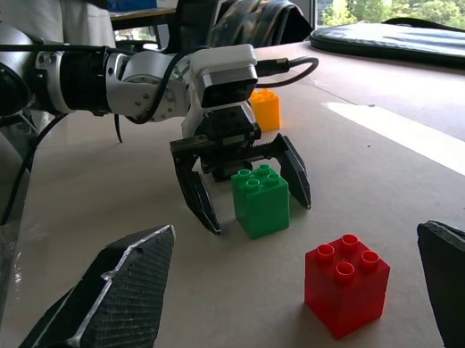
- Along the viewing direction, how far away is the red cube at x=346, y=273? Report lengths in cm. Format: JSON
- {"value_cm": 16.9}
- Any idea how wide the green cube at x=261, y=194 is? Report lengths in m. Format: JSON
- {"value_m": 0.039}
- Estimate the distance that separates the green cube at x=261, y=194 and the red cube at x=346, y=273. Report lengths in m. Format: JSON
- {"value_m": 0.087}
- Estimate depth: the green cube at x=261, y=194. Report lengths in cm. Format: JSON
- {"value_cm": 23.4}
